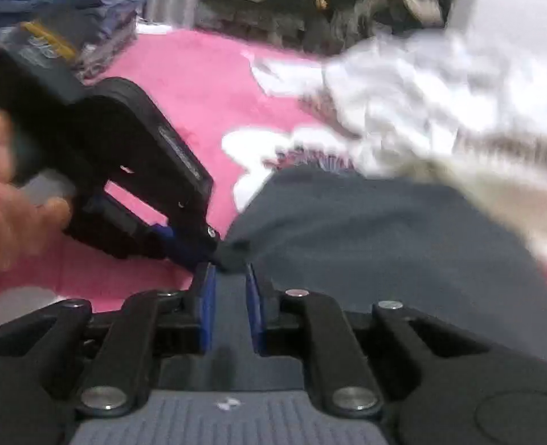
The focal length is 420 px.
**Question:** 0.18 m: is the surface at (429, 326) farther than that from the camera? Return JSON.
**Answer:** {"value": false}

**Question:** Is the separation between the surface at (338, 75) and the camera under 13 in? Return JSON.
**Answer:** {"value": false}

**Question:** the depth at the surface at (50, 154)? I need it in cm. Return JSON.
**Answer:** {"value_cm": 20.4}

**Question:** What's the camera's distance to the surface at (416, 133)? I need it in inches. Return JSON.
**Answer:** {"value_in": 18.6}

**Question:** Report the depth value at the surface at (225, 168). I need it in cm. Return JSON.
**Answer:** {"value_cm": 40.3}

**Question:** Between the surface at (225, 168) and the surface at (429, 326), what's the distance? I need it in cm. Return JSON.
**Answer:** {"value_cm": 33.9}

